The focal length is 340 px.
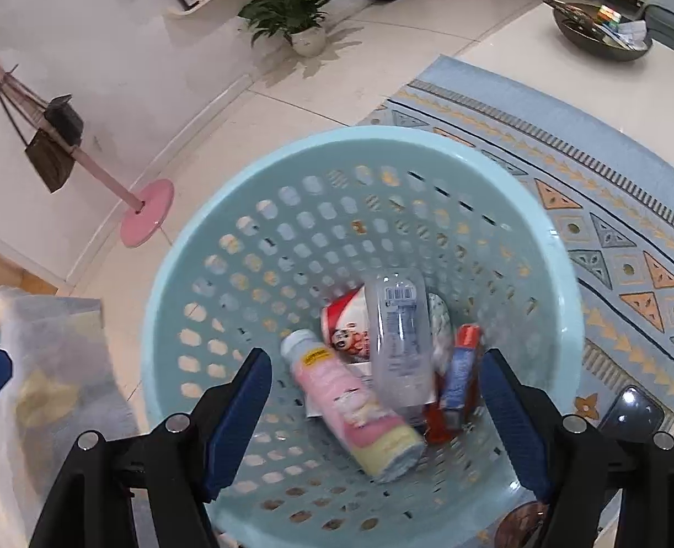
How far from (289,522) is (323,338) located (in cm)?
21.5

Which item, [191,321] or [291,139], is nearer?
[191,321]

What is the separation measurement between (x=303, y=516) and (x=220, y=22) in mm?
1805

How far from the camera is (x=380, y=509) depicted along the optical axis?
0.162 meters

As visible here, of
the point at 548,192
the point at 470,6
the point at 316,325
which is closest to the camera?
the point at 316,325

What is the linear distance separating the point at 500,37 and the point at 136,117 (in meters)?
1.514

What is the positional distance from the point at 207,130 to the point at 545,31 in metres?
1.498

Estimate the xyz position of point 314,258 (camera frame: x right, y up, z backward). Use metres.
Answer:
(-0.021, 0.014, -0.312)

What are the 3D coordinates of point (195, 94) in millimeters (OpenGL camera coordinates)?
(-727, 876, -1413)

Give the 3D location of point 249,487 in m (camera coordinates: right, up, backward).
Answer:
(-0.058, -0.130, -0.174)

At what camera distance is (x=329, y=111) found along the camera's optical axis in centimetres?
124.1

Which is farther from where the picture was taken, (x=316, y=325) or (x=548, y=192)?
(x=548, y=192)

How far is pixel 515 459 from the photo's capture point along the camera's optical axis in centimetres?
7.3

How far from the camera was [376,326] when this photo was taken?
11.47 inches

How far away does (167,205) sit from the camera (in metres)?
1.331

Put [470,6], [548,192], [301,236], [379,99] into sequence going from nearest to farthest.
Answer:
[301,236], [548,192], [379,99], [470,6]

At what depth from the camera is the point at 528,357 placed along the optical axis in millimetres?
156

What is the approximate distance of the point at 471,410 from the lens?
257 millimetres

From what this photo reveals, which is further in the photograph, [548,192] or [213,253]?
[548,192]

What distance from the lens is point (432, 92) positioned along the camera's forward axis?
1.839 feet

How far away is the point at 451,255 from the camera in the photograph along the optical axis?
0.860ft

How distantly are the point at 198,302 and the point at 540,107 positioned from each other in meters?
0.596

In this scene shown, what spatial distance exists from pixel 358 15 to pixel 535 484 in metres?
2.228
